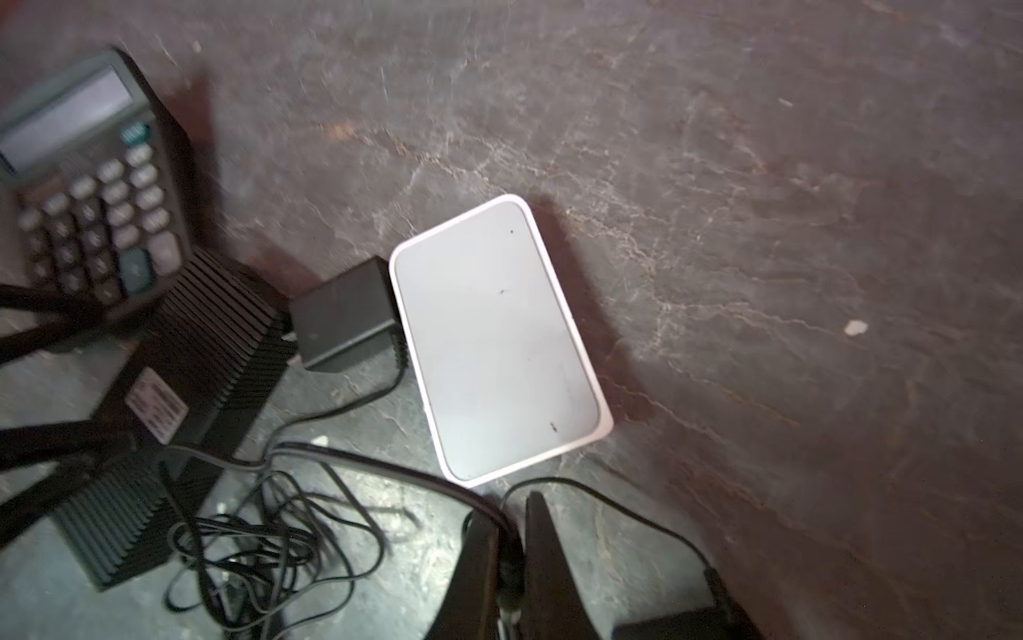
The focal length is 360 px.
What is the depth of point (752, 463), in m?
0.140
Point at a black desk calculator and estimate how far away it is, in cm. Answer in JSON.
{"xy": [97, 172], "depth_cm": 22.0}
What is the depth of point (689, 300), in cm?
15.7
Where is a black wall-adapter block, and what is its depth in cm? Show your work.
Location: (346, 323)
Edge pixels: (298, 342), (393, 296)
Apparent size = sqrt((393 - 298)**2 + (342 - 296)**2) = 106 px
True size ~ 5.0 cm
Depth = focal length * true size / apparent size = 360 * 5.0 / 106 = 17.0 cm
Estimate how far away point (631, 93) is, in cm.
18.2
